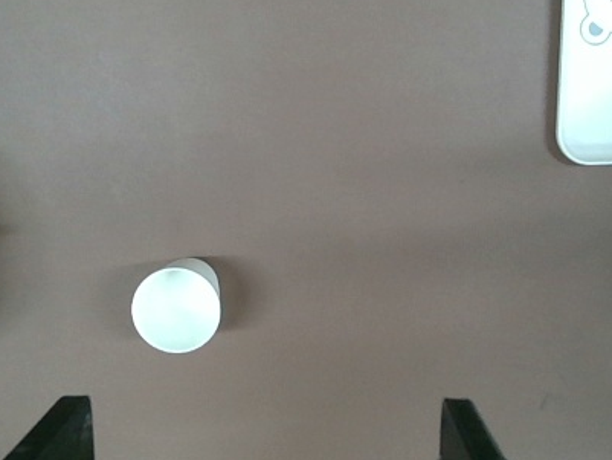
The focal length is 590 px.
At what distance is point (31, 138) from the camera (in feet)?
1.846

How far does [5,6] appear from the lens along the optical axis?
0.539 m

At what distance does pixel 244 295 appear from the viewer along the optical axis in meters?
0.601

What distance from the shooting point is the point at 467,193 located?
1.946ft

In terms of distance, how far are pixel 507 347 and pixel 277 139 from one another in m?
0.323

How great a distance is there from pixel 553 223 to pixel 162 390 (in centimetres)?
43.6

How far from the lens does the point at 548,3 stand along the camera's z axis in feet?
1.846

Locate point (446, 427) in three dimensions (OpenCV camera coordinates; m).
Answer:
(0.036, 0.050, 0.153)

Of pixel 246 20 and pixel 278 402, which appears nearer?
pixel 246 20

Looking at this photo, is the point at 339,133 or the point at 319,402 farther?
the point at 319,402

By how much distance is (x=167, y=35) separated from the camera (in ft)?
1.808

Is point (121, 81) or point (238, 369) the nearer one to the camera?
point (121, 81)

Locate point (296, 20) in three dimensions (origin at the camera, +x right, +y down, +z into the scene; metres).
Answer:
(-0.009, -0.199, 0.554)

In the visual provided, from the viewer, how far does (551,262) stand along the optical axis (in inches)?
24.04

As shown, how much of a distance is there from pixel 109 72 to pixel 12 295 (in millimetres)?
242

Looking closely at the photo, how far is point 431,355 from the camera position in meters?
0.622

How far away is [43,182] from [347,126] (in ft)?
0.986

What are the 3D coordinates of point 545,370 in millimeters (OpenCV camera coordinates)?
(254, 149, 632)

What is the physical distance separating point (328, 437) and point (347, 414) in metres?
0.032

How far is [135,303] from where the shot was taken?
1.676ft

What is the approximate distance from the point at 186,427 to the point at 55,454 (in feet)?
1.713
